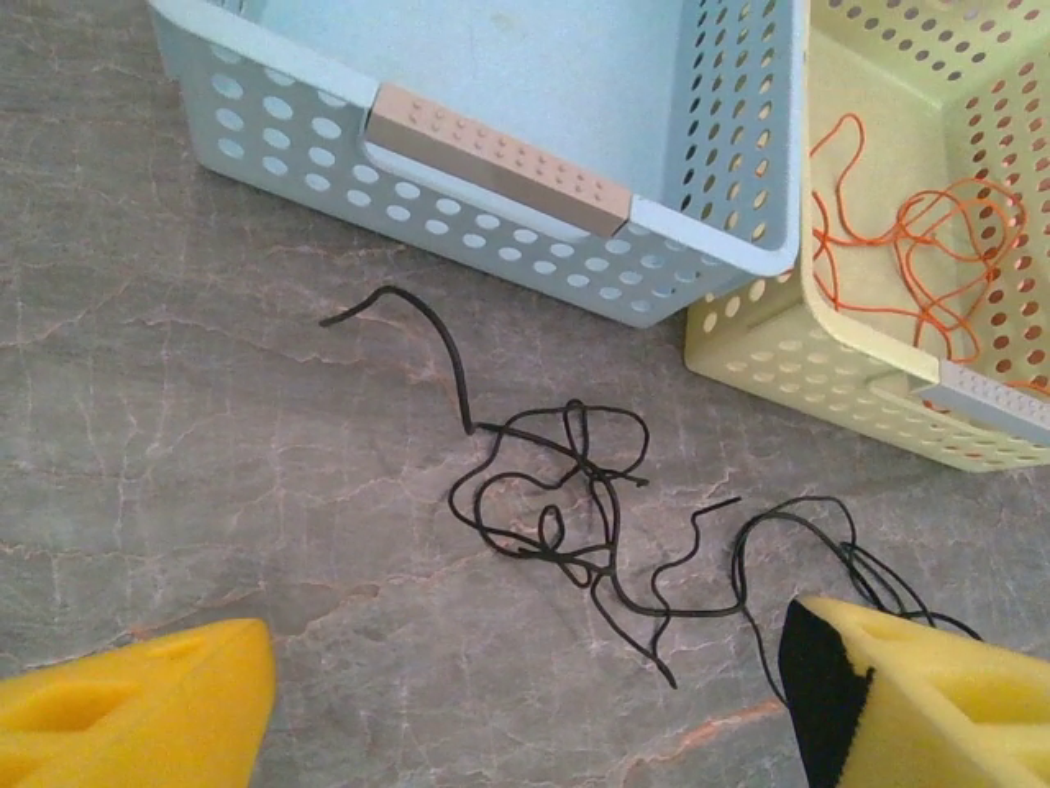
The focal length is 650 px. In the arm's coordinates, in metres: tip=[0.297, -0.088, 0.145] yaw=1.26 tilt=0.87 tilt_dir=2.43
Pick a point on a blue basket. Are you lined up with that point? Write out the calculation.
Blue basket: at (632, 212)
Going straight down, the gripper lands at: (355, 625)
Offset right in the image ~ 0.057 m
Offset up in the image ~ 0.117 m
Image right, in the arm's axes = (cos(yaw), sin(yaw)) = (cos(1.26), sin(1.26)) = (0.306, 0.952)
Image up, in the arm's axes = (-sin(yaw), cos(yaw)) = (-0.952, 0.306)
Move = offset right * image right + offset up * image up = 0.057 * (0.306, 0.952) + 0.117 * (-0.952, 0.306) = (-0.094, 0.090) m
New position = tip + move = (0.297, -0.088) + (-0.094, 0.090) = (0.203, 0.002) m
Distance to move = sqrt((-0.094)**2 + 0.090**2) = 0.130 m
Lined up (within 0.02 m)? 0.130 >= 0.02, so no
